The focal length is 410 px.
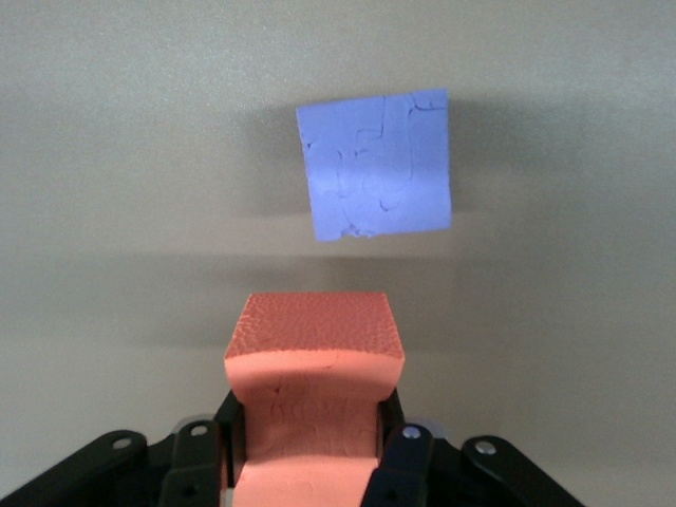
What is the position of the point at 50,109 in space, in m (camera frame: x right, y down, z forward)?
(-0.159, -0.081, 0.221)

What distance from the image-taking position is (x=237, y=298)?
0.261 meters

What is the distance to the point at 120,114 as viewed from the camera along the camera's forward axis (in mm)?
222

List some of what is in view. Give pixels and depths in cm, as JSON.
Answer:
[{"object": "orange block", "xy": [314, 348], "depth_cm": 13.3}, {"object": "purple cube", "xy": [375, 165], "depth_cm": 17.5}]

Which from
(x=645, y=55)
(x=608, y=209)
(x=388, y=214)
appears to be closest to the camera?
(x=388, y=214)

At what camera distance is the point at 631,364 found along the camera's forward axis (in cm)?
27.8

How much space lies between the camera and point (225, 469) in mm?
107

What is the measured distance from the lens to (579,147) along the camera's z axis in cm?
22.9

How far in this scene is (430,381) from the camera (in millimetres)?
283

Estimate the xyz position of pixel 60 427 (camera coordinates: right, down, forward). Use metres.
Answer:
(-0.205, 0.124, 0.296)

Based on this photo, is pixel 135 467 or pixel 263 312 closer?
pixel 135 467

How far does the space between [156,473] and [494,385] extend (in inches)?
9.39

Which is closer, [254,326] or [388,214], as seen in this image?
[254,326]

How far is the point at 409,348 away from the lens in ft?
0.898

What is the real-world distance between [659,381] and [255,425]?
0.292m

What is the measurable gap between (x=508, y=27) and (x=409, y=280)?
0.483 ft

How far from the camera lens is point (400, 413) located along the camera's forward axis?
131 mm

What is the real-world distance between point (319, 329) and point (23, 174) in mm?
208
